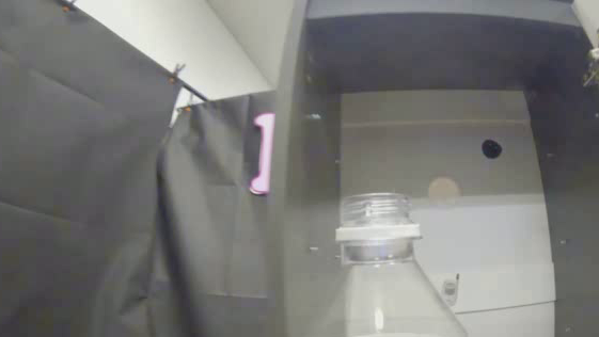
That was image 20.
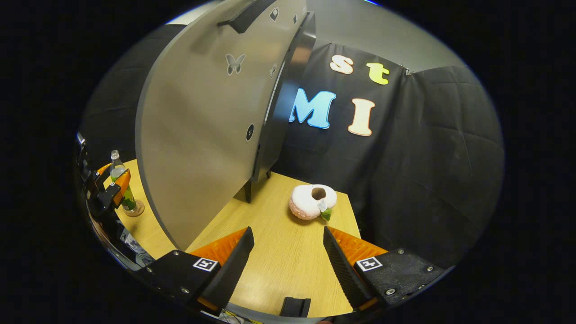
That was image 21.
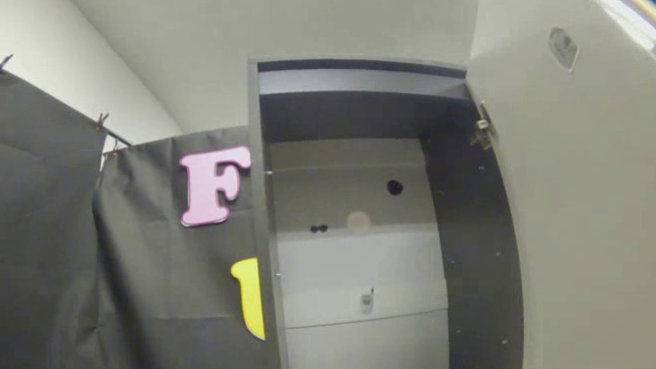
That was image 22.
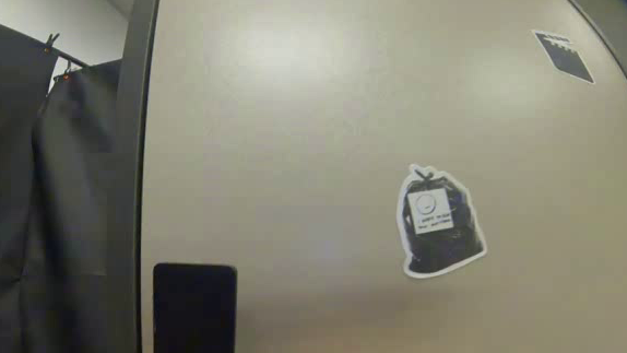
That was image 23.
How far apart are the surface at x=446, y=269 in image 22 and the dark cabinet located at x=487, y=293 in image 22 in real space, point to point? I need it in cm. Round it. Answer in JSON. {"result_cm": 17}
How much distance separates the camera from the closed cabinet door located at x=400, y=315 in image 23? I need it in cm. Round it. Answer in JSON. {"result_cm": 14}
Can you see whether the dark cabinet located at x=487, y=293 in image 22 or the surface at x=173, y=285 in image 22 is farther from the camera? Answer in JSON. {"result": "surface at x=173, y=285 in image 22"}
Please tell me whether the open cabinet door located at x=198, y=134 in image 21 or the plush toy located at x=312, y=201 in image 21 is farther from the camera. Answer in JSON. {"result": "plush toy"}
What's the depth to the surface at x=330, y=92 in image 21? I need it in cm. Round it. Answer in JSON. {"result_cm": 81}
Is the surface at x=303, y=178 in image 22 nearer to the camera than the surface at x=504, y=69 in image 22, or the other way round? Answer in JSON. {"result": "surface at x=504, y=69 in image 22"}
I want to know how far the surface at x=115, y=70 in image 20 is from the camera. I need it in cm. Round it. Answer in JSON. {"result_cm": 103}
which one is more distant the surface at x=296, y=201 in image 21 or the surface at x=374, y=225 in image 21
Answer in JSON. {"result": "surface at x=374, y=225 in image 21"}
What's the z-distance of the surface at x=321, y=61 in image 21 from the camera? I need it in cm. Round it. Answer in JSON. {"result_cm": 78}
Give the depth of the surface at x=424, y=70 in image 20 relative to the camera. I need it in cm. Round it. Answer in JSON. {"result_cm": 52}
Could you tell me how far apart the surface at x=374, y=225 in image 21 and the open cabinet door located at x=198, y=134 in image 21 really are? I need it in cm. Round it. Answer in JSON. {"result_cm": 92}
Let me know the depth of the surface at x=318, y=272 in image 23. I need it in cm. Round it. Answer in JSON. {"result_cm": 14}
